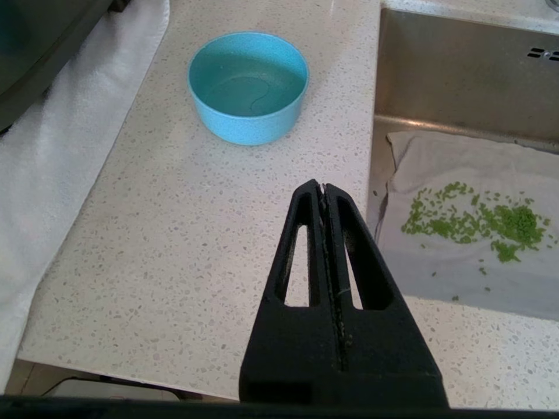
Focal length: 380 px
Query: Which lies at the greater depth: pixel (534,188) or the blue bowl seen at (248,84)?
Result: Looks like pixel (534,188).
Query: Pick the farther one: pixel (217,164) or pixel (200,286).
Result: Farther: pixel (217,164)
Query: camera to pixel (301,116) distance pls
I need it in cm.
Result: 39.8 centimetres.
